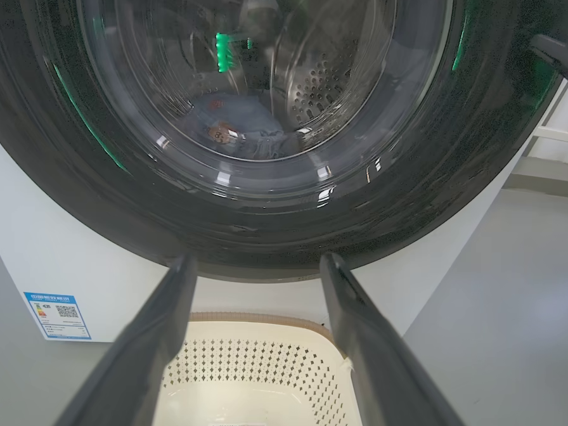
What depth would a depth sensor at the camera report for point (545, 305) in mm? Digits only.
735
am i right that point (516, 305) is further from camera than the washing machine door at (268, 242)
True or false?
True
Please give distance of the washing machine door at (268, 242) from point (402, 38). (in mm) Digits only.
230
